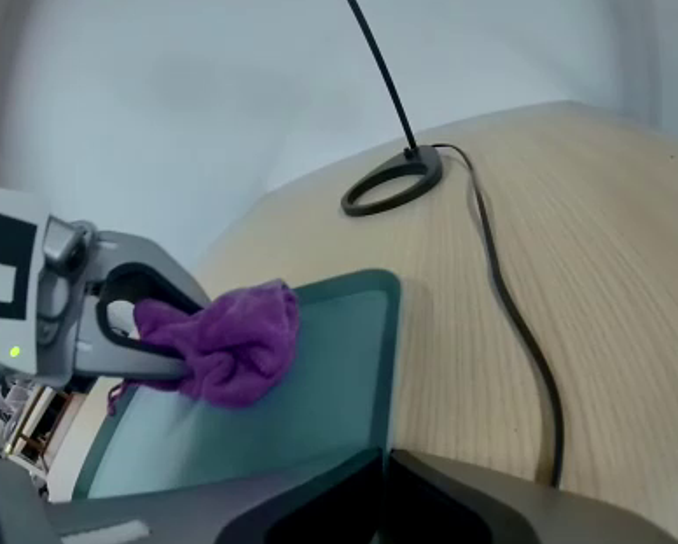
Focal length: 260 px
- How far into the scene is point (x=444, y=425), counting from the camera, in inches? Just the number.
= 3.8
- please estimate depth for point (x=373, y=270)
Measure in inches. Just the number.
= 7.7
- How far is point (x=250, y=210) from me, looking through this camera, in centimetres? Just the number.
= 79.1
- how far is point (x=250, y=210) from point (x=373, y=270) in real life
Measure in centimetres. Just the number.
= 68.4
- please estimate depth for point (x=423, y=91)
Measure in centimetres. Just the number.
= 60.6
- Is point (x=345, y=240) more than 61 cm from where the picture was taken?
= no
